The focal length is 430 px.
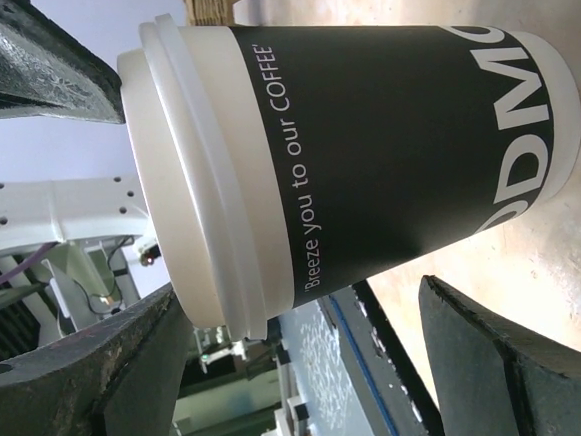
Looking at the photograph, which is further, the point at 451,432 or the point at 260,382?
the point at 260,382

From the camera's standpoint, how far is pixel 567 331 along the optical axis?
0.467 ft

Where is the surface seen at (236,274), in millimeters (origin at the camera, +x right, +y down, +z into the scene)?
(-11, 12, 94)

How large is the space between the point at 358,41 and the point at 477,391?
8.7 centimetres

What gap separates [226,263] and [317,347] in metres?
0.51

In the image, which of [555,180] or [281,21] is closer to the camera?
[555,180]

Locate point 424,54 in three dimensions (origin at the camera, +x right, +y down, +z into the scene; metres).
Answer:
(0.034, -0.041, 0.107)

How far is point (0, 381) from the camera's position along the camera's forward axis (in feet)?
0.22

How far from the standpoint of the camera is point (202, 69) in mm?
88

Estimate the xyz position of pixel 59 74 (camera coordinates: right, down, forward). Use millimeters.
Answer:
(-50, -31, 97)

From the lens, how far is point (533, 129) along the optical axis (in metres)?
0.11

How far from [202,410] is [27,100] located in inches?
174.89

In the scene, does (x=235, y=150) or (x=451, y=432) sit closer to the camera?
(x=235, y=150)

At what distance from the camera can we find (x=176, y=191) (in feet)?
0.29

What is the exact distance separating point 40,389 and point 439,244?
0.329ft

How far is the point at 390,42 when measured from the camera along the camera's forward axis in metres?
0.11

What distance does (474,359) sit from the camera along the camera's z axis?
9.5 cm

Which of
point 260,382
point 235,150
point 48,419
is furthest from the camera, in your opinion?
point 260,382

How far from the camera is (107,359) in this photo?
84 millimetres

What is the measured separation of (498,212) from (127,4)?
0.68 m

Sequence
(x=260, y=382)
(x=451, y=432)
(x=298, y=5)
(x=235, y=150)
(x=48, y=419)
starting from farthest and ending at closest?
(x=260, y=382)
(x=298, y=5)
(x=451, y=432)
(x=235, y=150)
(x=48, y=419)

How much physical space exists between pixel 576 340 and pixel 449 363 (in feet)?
0.20

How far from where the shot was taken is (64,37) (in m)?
0.09
